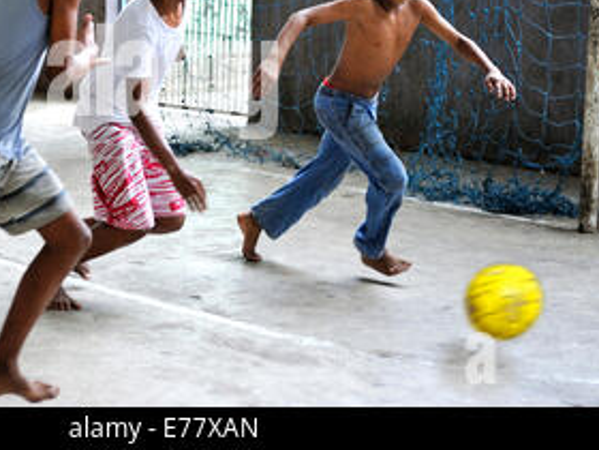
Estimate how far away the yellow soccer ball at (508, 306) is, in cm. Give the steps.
Edge pixels: (463, 301), (543, 301)
Real span ≈ 27.2 cm
Span in the image = 543 − 463 = 80 px
Focal length ≈ 1320 px
Depth = focal length × real span / span in the image = 1320 × 27.2 / 80 = 448.8 cm
